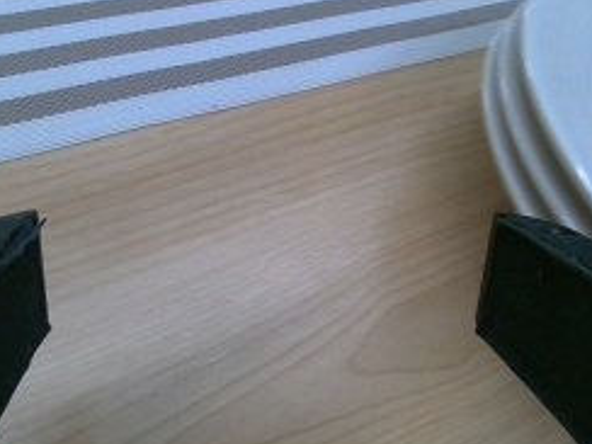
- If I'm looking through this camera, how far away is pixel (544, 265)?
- about 0.085 metres
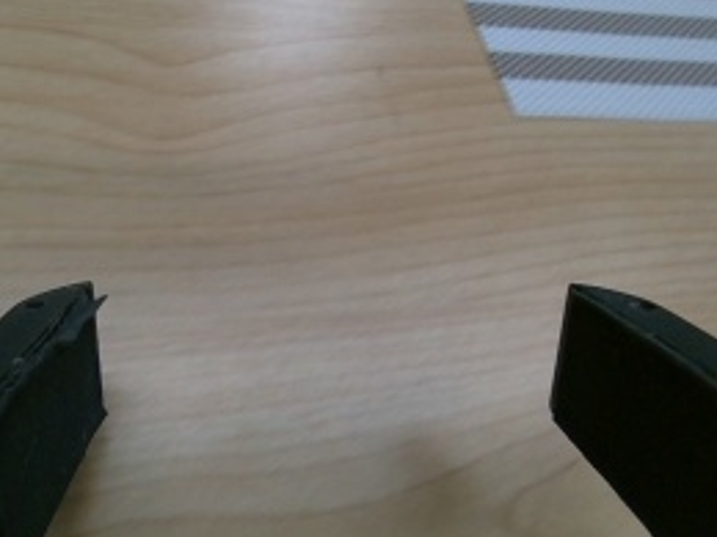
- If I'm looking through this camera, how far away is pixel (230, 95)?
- about 0.148 metres
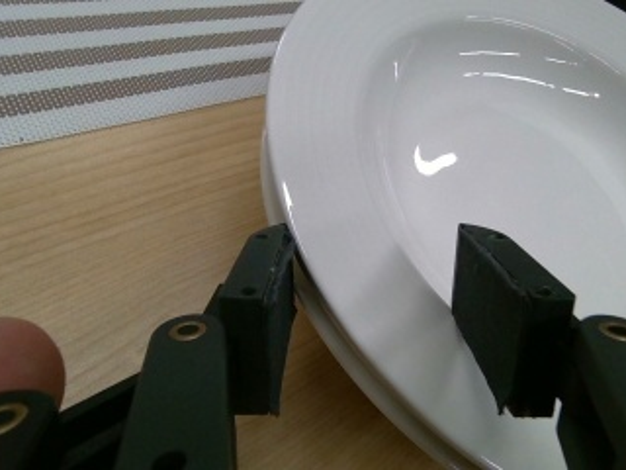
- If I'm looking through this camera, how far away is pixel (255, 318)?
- about 0.070 metres
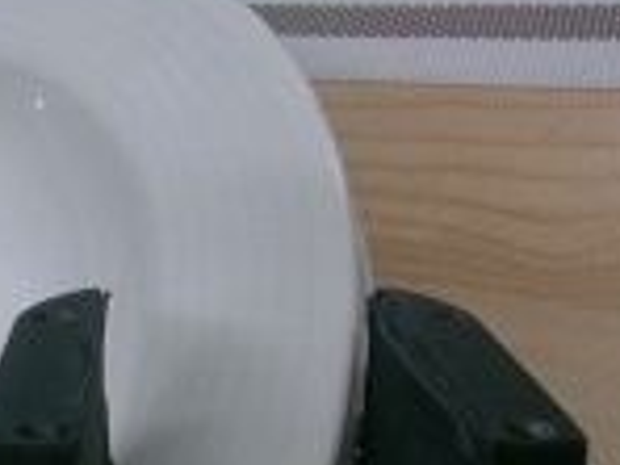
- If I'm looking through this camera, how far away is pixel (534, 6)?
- about 0.220 metres
